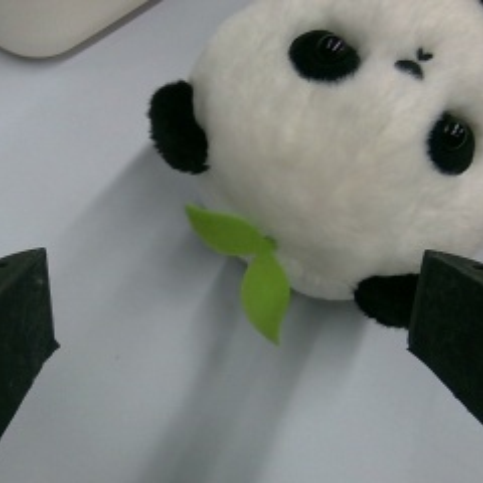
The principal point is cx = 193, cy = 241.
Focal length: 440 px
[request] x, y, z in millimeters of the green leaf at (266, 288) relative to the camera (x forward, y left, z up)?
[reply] (161, -27, -17)
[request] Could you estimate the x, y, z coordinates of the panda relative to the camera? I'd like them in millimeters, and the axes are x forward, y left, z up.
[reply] (137, -47, 37)
